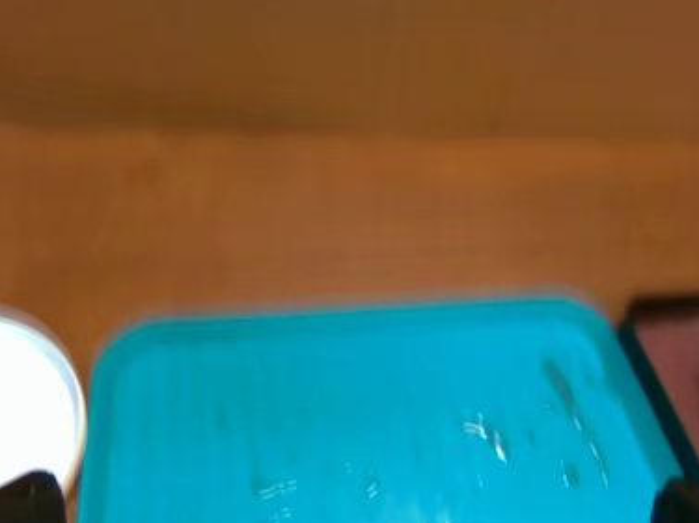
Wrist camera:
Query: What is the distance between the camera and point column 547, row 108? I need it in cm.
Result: 66.2 cm
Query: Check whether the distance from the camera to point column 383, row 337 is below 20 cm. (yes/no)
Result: No
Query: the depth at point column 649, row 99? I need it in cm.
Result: 67.1 cm
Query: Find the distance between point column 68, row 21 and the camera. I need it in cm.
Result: 53.6 cm
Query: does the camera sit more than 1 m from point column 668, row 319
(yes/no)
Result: No
